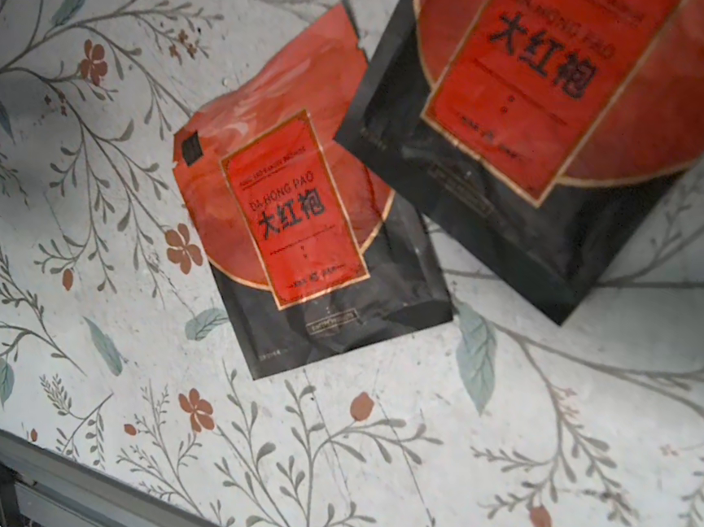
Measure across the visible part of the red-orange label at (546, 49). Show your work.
True span ≈ 3.6 cm
Edge pixels: (483, 8), (617, 95)
Span in the image = √((617 − 483)² + (95 − 8)²) = 160 px
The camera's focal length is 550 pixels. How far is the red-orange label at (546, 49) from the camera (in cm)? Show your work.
Depth = focal length × true span ÷ span in the image = 550 × 3.6 ÷ 160 = 12.4 cm
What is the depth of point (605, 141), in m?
0.123
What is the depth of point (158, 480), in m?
0.253
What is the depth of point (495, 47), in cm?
13.1
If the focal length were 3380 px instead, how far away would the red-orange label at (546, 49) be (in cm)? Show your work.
Depth = focal length × true span ÷ span in the image = 3380 × 3.6 ÷ 160 = 76.0 cm
